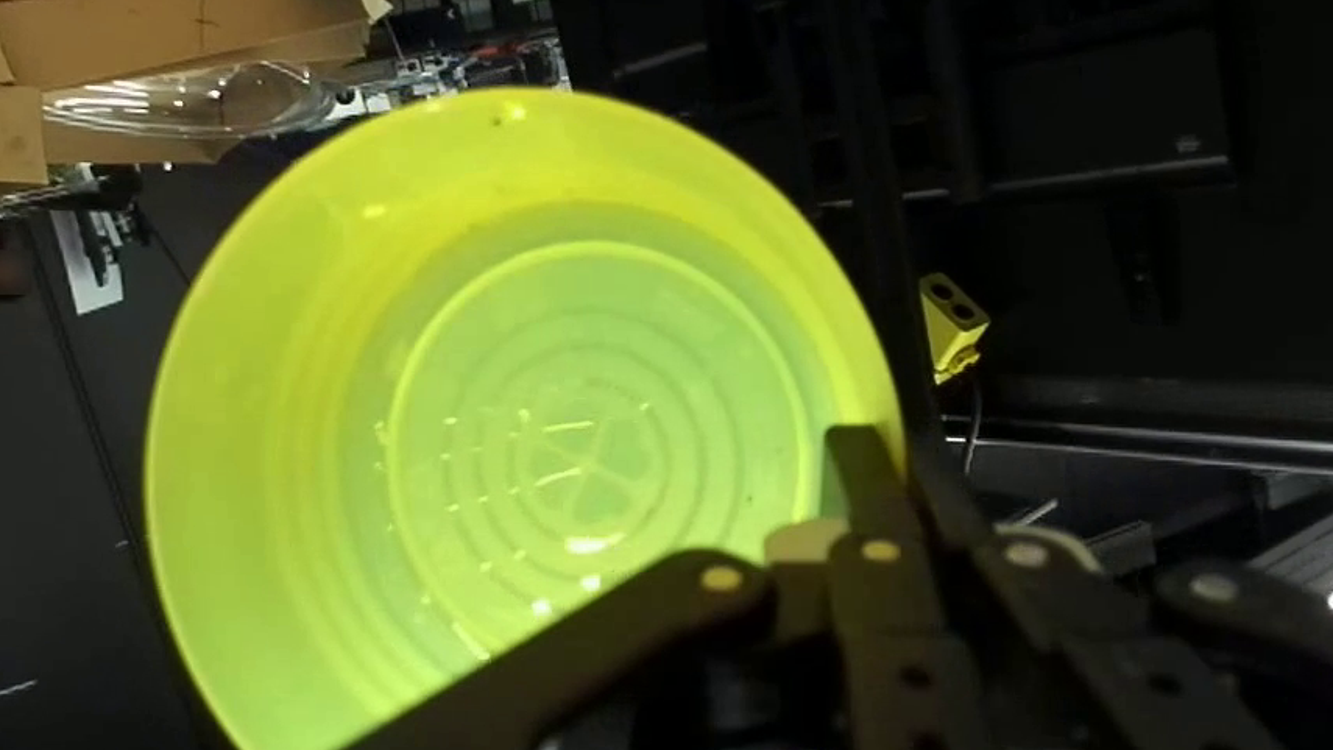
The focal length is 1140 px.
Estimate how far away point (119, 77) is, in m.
0.873
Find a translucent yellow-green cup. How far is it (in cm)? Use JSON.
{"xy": [580, 448], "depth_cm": 20.3}
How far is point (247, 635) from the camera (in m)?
0.192
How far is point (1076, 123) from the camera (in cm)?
133.6
